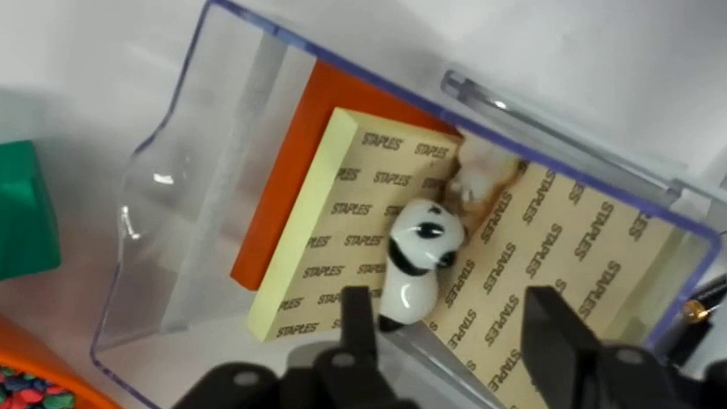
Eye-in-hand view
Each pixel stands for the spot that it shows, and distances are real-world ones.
Distance between pixel (x=87, y=56) and pixel (x=473, y=343) please 153 millimetres
What is the Euclidean distance between pixel (x=88, y=290) and pixel (x=259, y=142)? 81 millimetres
Estimate how far from the lens pixel (x=88, y=290) is. 226 millimetres
Which is the more distant of pixel (x=565, y=362) and pixel (x=259, y=142)? pixel (x=259, y=142)
how much further is pixel (x=521, y=97) than pixel (x=39, y=118) from the cam 72 millimetres
What's the distance to pixel (x=473, y=343) from the camera position? 219 millimetres
